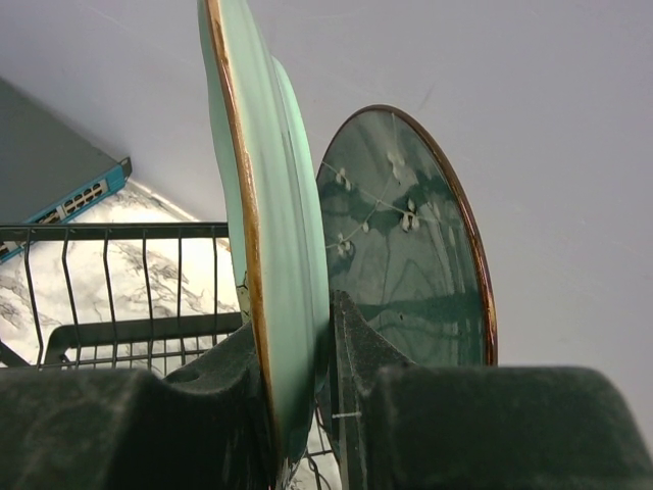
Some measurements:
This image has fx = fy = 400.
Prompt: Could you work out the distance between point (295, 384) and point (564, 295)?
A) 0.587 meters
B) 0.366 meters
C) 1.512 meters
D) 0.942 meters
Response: B

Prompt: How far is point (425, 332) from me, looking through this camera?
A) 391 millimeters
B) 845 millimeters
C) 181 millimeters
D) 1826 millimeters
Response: C

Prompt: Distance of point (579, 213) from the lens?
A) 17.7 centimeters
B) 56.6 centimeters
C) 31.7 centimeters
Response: C

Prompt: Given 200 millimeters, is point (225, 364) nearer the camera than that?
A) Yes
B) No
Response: A

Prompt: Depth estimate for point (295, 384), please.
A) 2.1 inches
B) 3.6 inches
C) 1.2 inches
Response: B

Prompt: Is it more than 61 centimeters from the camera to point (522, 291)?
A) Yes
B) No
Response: B

